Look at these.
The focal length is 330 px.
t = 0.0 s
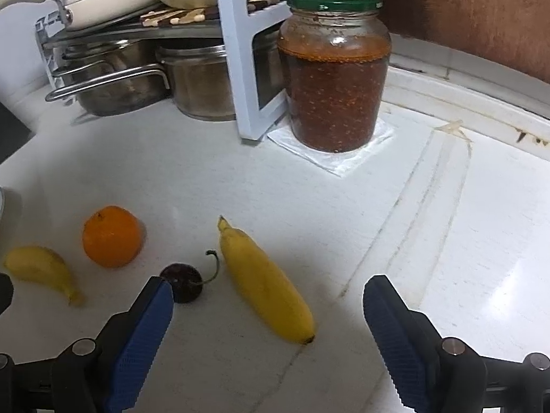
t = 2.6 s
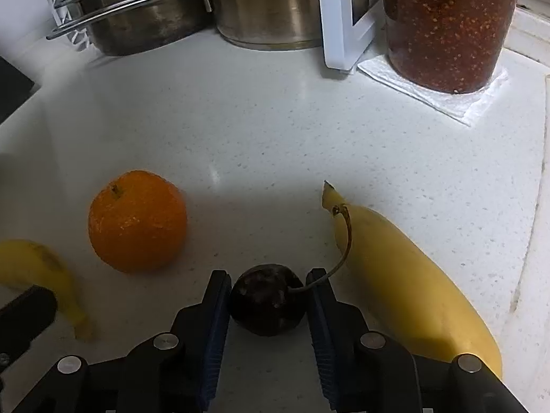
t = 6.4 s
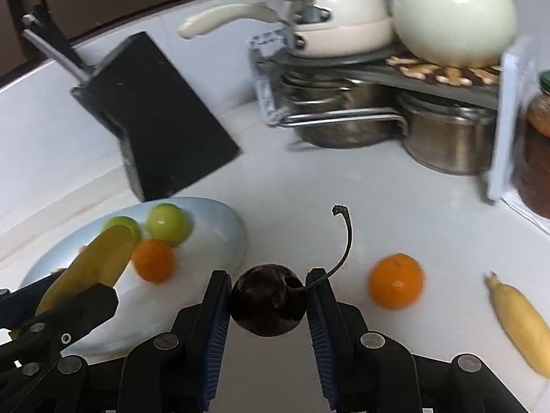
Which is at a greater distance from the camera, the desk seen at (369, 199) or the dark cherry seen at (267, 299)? The desk.
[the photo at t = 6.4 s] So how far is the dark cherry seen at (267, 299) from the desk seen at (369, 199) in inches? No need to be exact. 11 inches.
